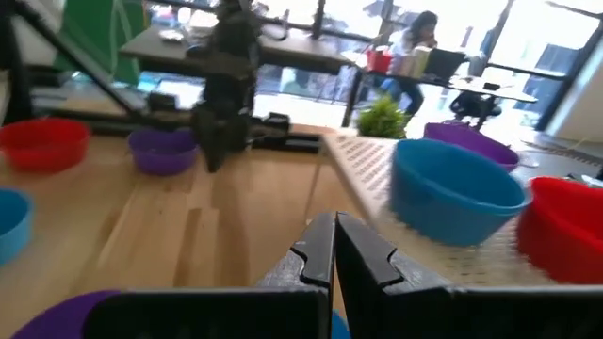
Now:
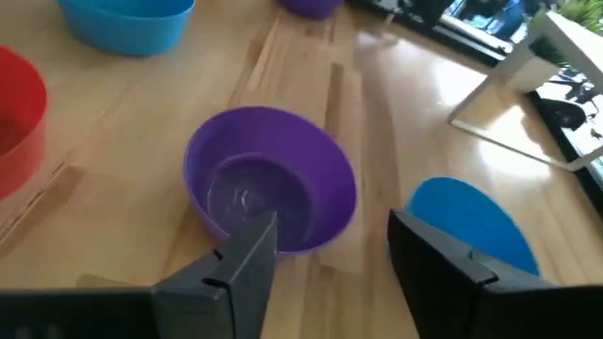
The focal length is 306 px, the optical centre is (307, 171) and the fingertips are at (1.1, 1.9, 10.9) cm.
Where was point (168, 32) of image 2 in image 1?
[7, 245]
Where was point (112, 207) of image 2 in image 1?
out of view
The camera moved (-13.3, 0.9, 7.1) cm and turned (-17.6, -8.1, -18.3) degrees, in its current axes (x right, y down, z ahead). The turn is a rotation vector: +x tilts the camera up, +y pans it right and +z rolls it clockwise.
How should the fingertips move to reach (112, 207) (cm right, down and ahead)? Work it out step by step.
In image 1: out of view, so can't triangulate
Depth ≈ 19.7 cm
Right of the camera = (x - centre x) × depth / focal length = (112 - 307) × 19.7 / 306 = -12.6 cm
Down from the camera = (y - centre y) × depth / focal length = (207 - 171) × 19.7 / 306 = 2.3 cm
From the fingertips = (right, down, depth) - fingertips = (-12.6, 2.3, 19.7) - (1.1, 1.9, 10.9) = (-13.7, 0.4, 8.8) cm
Would closing now pinch that exact spot? no
